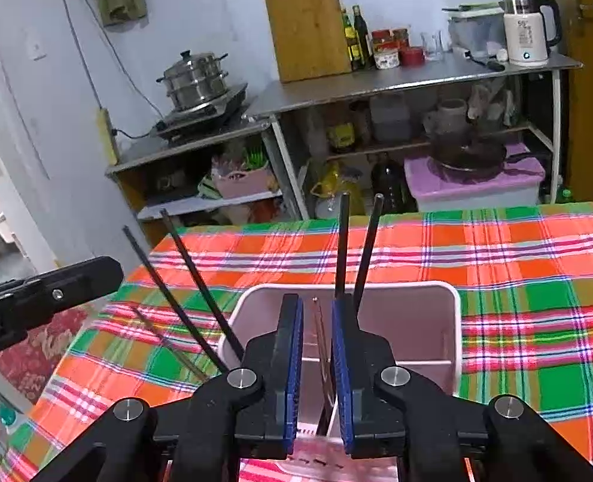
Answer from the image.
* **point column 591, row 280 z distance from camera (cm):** 31
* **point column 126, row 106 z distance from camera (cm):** 148
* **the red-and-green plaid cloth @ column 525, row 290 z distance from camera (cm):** 34
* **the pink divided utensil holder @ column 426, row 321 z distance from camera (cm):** 23
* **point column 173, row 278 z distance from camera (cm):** 57
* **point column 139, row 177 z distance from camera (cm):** 154
